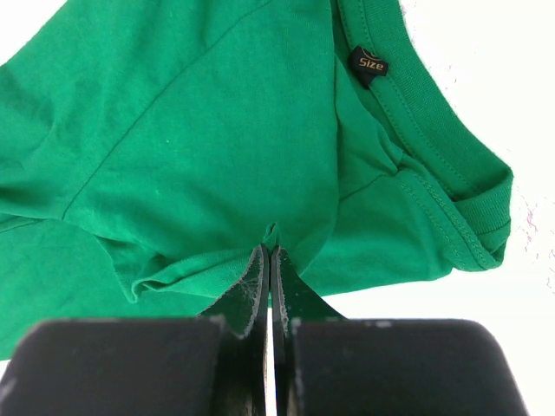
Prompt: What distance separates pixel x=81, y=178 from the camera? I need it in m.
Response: about 0.225 m

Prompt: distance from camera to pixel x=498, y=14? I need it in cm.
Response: about 14.1 cm

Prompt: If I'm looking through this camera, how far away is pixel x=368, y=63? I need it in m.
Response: about 0.153 m

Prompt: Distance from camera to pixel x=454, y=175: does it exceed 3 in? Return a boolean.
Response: true

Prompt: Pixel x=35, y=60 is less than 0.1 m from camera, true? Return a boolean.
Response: false

